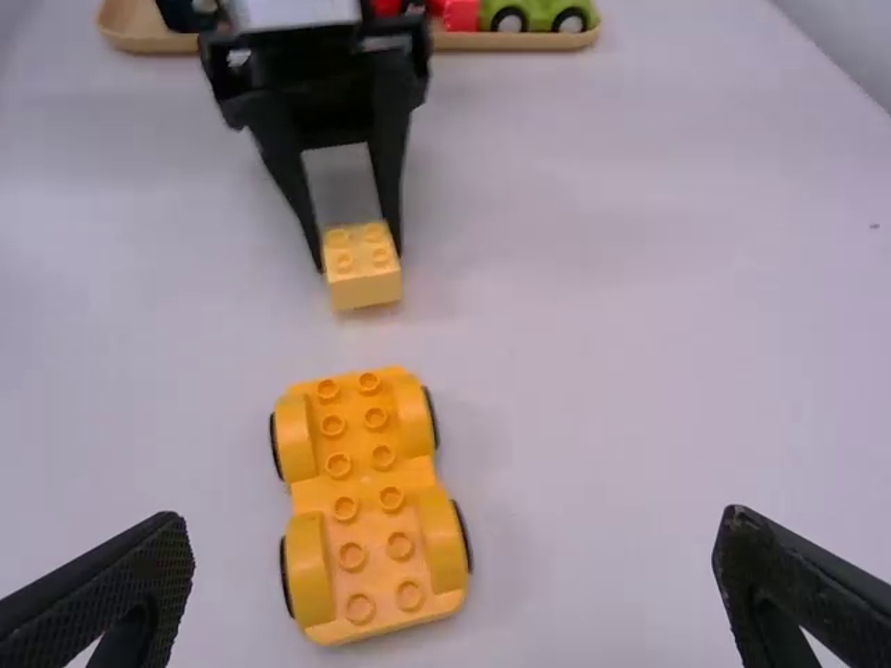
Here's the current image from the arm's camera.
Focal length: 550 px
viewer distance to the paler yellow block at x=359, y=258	24.7 cm
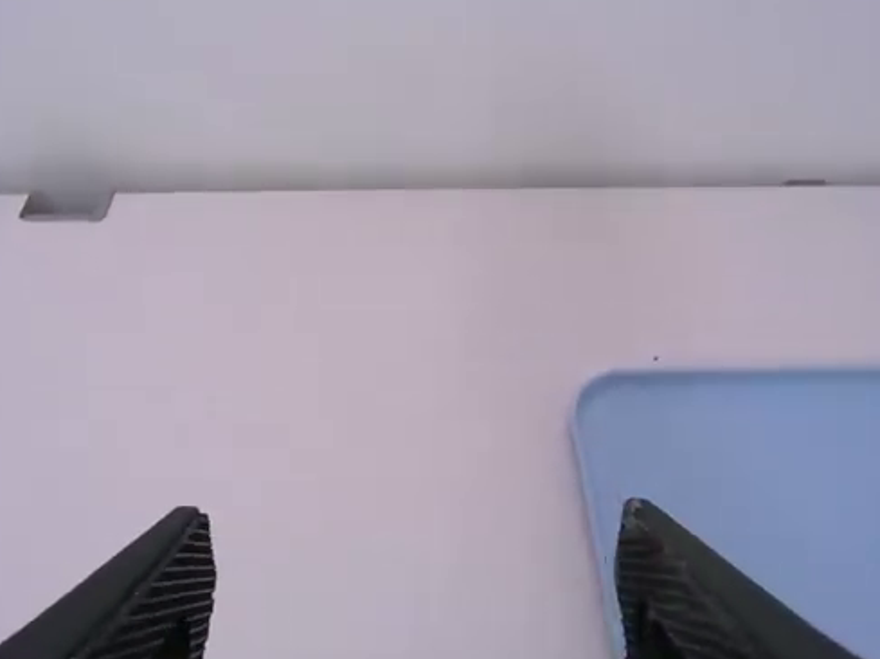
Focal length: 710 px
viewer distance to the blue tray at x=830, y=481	38.1 cm
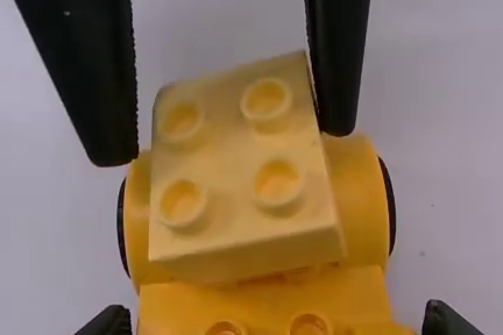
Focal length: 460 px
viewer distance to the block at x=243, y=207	8.0 cm
